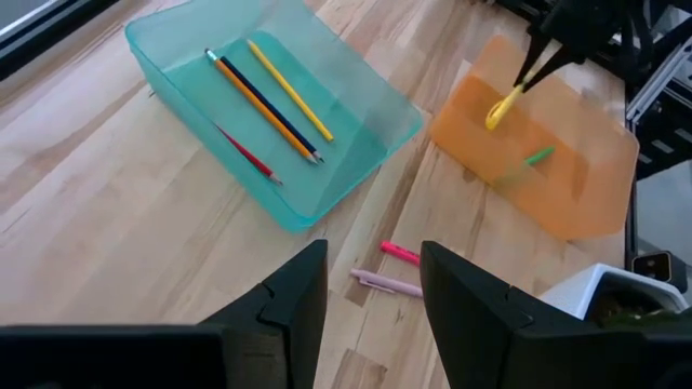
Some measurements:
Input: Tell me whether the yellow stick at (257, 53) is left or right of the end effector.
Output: From what I can see, left.
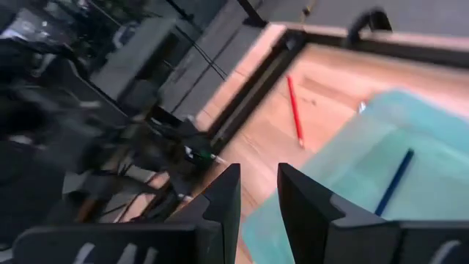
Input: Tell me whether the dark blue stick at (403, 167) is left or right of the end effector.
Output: From what I can see, right.
